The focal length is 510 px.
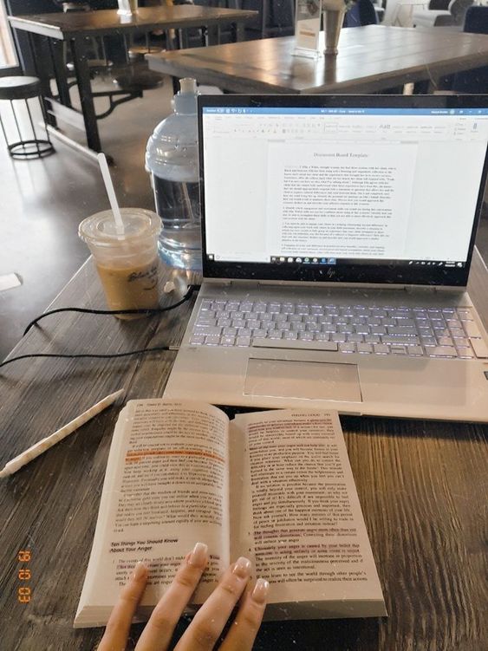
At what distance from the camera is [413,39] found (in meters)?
2.48

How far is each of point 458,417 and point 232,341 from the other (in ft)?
0.97

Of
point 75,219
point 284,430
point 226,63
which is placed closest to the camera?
point 284,430

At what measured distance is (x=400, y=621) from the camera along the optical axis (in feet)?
1.38

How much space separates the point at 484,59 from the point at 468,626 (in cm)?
245

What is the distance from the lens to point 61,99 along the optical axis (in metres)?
3.70

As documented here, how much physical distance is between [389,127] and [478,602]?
554mm

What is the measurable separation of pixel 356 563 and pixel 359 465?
0.12 meters

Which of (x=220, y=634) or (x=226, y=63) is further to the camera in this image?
(x=226, y=63)

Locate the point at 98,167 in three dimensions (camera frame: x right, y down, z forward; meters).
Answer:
(-0.89, -0.97, 3.13)

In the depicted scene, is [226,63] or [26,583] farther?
[226,63]

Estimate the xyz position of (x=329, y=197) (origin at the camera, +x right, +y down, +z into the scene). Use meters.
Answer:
(0.12, -0.18, 0.72)

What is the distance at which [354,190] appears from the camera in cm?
71

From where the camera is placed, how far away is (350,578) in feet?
1.43

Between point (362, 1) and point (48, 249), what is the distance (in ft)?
8.94

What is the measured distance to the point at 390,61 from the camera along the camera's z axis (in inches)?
80.7

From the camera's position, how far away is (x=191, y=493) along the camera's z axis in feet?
1.59

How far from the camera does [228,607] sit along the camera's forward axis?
1.34 feet

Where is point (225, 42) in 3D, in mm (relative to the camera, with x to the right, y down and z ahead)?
(-166, -2588, 4672)

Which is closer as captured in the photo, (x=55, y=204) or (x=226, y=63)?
(x=226, y=63)

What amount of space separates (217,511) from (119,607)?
12 cm

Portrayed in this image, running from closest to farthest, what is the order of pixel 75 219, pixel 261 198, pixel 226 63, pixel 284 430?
1. pixel 284 430
2. pixel 261 198
3. pixel 226 63
4. pixel 75 219

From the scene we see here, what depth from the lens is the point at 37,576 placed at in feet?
1.49
